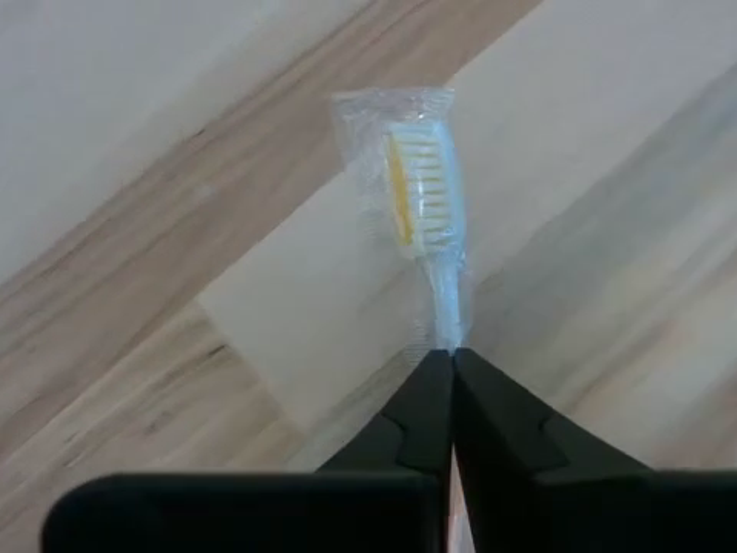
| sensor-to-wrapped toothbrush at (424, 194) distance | 12.2 centimetres |
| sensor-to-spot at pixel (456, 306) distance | 12.2 centimetres |
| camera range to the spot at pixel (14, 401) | 13.5 centimetres |
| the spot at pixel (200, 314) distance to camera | 13.0 centimetres |
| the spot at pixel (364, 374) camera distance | 12.4 centimetres |
